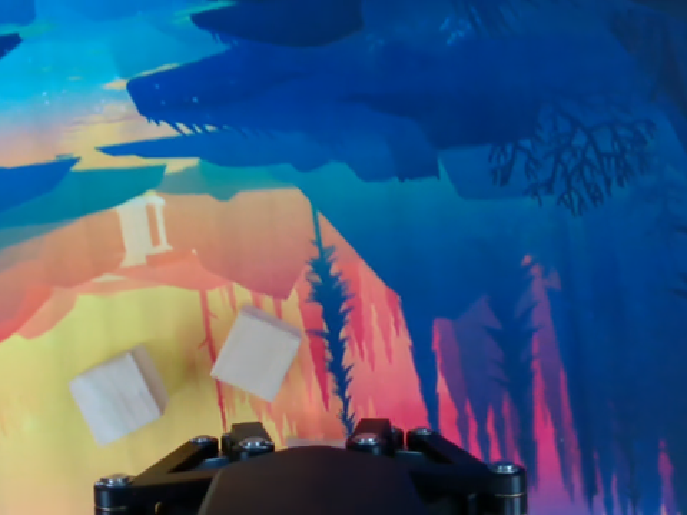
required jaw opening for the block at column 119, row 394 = 3.5 centimetres
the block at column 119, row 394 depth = 27.8 centimetres
